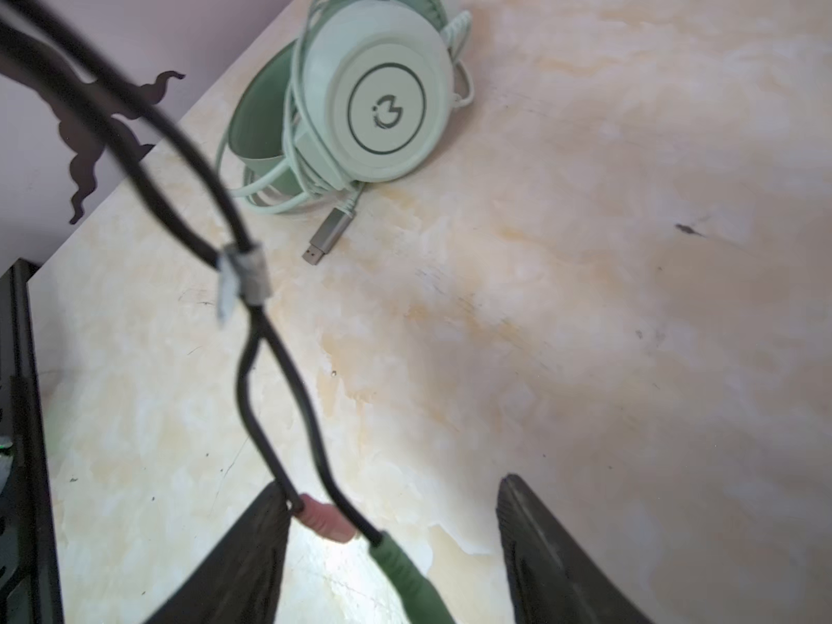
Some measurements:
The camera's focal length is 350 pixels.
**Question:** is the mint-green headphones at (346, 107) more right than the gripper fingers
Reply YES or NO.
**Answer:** NO

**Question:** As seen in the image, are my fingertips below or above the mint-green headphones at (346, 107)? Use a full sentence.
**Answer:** In the image, the fingertips are below the mint-green headphones at (346, 107).

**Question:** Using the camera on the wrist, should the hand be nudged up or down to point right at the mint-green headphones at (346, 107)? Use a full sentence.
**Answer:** To be aimed dead at the mint-green headphones at (346, 107), I should move in my camera view up.

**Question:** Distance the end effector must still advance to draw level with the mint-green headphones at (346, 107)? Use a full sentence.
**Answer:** The mint-green headphones at (346, 107) lie ahead of the gripper tips, along the gripper axis, by 0.173 meters.

